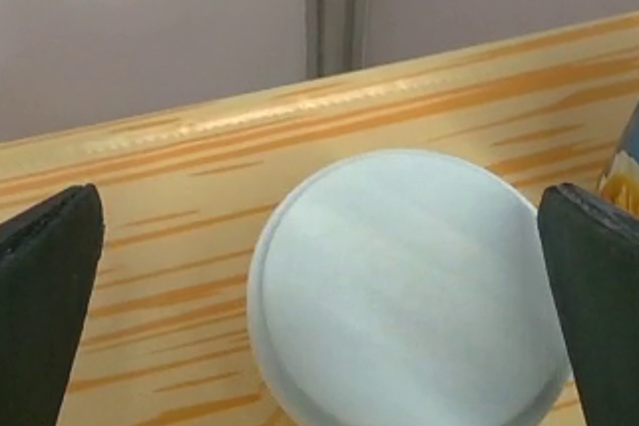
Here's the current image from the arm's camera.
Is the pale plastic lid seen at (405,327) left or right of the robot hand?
right
